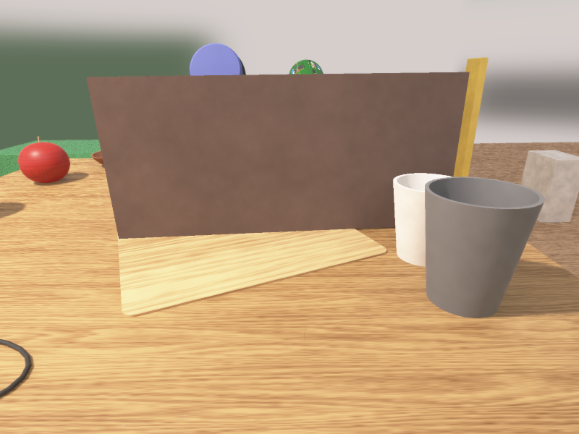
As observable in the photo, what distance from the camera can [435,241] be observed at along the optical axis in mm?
269

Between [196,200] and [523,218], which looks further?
[196,200]

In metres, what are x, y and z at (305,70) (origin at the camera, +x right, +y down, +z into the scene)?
(0.022, -0.199, 0.495)

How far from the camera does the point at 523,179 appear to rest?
2480 mm

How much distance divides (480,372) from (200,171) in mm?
306

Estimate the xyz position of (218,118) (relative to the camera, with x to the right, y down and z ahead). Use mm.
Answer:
(-73, -101, 372)

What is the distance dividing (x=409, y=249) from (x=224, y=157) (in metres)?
0.209

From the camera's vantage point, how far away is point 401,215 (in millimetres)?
342

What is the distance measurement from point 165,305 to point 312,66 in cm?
38.2

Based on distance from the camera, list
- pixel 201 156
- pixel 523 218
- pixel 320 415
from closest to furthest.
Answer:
1. pixel 320 415
2. pixel 523 218
3. pixel 201 156

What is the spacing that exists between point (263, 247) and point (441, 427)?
23.7 cm

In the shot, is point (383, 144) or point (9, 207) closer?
point (383, 144)

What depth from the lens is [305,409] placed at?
0.661 feet

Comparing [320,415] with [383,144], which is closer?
[320,415]

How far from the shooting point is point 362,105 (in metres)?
0.379

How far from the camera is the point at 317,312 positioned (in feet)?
0.927

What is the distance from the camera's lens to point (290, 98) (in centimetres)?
37.0

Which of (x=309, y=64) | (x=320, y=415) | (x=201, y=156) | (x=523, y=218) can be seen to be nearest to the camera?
(x=320, y=415)

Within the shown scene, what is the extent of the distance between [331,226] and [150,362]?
0.249m

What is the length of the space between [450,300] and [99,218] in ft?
1.389

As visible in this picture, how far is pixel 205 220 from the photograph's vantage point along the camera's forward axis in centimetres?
41.1

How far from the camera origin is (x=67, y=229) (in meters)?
0.442

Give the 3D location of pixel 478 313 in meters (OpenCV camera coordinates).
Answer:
(0.141, 0.072, 0.272)
